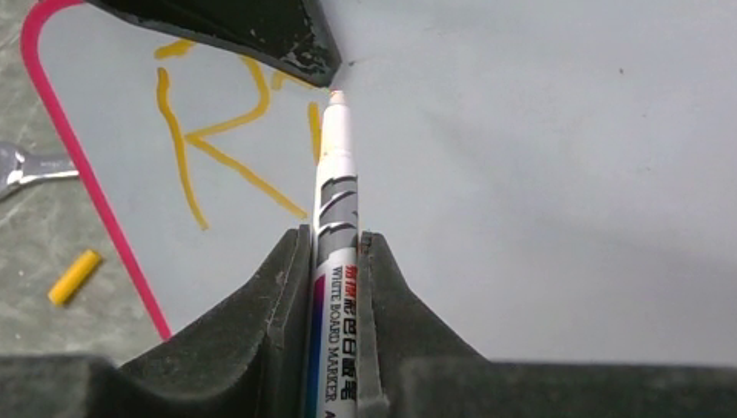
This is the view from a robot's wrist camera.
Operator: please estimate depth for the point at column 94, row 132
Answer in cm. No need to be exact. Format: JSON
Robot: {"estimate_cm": 26}
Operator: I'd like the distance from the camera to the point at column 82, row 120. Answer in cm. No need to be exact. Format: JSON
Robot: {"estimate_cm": 25}
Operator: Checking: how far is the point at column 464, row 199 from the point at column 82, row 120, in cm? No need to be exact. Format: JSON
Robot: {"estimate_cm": 15}
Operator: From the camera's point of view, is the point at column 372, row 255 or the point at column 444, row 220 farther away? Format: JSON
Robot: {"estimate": "point at column 444, row 220"}
